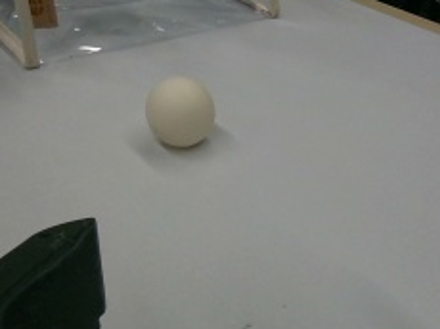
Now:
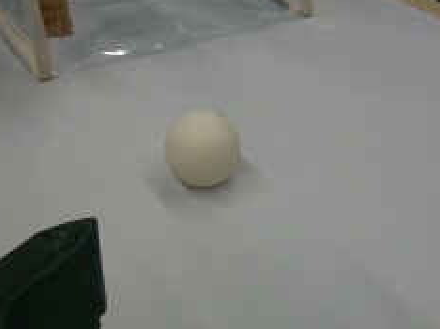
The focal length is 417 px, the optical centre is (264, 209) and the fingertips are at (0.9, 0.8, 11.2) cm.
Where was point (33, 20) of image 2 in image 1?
[21, 11]
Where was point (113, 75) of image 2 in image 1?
[97, 64]
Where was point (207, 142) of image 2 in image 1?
[185, 105]
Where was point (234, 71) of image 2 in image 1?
[209, 60]
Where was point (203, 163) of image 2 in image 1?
[182, 124]
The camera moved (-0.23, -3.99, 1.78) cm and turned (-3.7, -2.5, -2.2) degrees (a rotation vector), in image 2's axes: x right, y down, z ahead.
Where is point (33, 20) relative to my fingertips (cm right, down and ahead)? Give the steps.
Match in image 1: (21, 11)
Lens distortion: small
Corrected for the turn = (21, 11) rotated by (3.7, 2.5, 2.2) degrees = (45, -27)
Shift in y = -27 - 20 = -47 px
Pixels from centre = -27 - 209 = -236 px
Depth = (focal length * move down - pixels from centre * move ahead) / shift = (417 * (-3.99) - (-236) * 1.78) / (-47) = (-1663.83 - (-420.08)) / (-47) = -1243.75 / (-47) = 26.5 cm
Right of the camera ~ -14.9 cm
Down from the camera ~ -12.1 cm
From the fingertips = (right, down, depth) - fingertips = (-14.9, -12.1, 26.5) - (0.9, 0.8, 11.2) = (-15.8, -12.9, 15.3) cm
Would closing now pinch that exact spot? no
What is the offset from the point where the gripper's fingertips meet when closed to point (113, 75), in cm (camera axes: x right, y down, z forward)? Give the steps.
Match in image 1: (97, 64)
Lens distortion: small
Corrected for the turn = (97, 64) rotated by (3.7, 2.5, 2.2) degrees = (120, 30)
Shift in y = 30 - 75 = -45 px
Pixels from centre = 30 - 209 = -179 px
Depth = (focal length * move down - pixels from centre * move ahead) / shift = (417 * (-3.99) - (-179) * 1.78) / (-45) = (-1663.83 - (-318.62)) / (-45) = -1345.21 / (-45) = 29.9 cm
Right of the camera = (x - centre x) * depth / focal length = (113 - 264) * 29.9 / 417 = -10.8 cm
Down from the camera = (y - centre y) * depth / focal length = (75 - 209) * 29.9 / 417 = -9.6 cm
From the fingertips = (right, down, depth) - fingertips = (-10.8, -9.6, 29.9) - (0.9, 0.8, 11.2) = (-11.7, -10.4, 18.7) cm
Would closing now pinch that exact spot? no
